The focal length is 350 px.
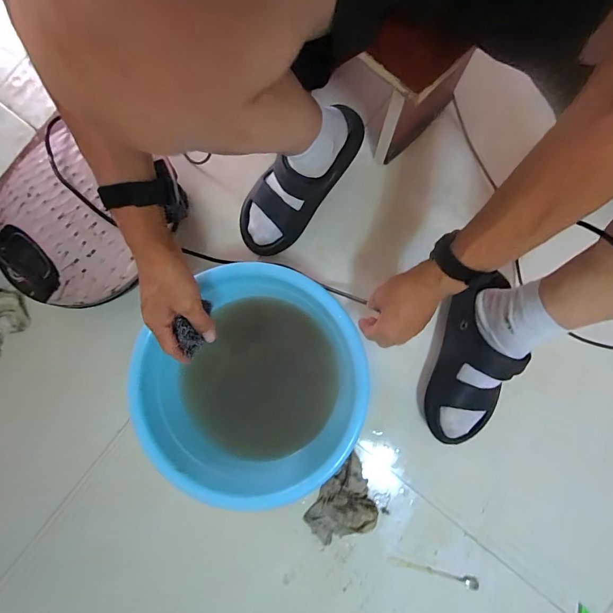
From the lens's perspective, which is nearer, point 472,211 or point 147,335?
point 147,335

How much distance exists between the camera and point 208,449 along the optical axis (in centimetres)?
53.0

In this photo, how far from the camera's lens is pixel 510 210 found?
12.29 inches

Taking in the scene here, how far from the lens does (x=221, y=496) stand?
1.606 ft

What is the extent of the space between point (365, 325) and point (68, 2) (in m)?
0.449

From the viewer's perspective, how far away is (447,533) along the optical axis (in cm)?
59.2

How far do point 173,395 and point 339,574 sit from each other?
402 mm

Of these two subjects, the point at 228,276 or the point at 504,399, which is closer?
the point at 228,276

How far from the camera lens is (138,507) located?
23.60 inches

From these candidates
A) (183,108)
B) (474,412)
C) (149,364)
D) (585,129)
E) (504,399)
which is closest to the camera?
(183,108)

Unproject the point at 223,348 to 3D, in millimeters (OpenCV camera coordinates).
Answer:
(-146, 73, 621)

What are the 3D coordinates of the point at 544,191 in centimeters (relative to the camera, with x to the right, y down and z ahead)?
(19.3, -9.3, 28.5)

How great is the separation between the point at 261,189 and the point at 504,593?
78.1 cm

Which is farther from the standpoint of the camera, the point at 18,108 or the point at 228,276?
the point at 18,108

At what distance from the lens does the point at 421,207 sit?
2.168 feet

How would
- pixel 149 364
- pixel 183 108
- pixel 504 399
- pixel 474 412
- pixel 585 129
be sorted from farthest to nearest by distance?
pixel 504 399, pixel 474 412, pixel 149 364, pixel 585 129, pixel 183 108

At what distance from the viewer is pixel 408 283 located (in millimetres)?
433

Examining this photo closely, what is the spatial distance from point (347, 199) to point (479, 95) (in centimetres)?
30.5

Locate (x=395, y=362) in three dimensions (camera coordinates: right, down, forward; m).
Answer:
(0.168, 0.105, 0.663)

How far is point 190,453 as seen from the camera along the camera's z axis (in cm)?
50.6

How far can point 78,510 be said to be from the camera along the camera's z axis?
0.594 meters

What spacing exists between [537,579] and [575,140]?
0.676 metres

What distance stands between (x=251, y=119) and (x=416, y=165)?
0.508 m
